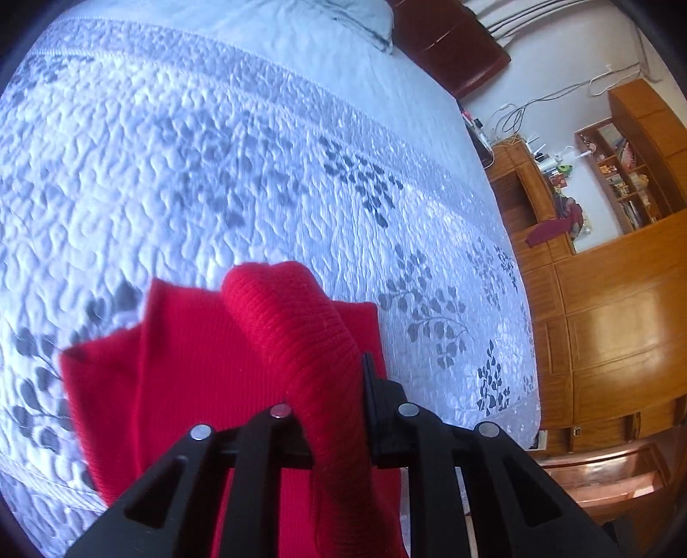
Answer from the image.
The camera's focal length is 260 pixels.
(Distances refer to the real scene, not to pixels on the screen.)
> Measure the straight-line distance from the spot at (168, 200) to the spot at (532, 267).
77.5 inches
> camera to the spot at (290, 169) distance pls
12.2 inches
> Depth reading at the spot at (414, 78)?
33.4 inches
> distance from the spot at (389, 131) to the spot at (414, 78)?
27.5 inches
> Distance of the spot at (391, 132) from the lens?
20.6 inches
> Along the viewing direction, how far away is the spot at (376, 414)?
3.2 inches
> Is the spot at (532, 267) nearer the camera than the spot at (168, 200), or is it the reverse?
the spot at (168, 200)
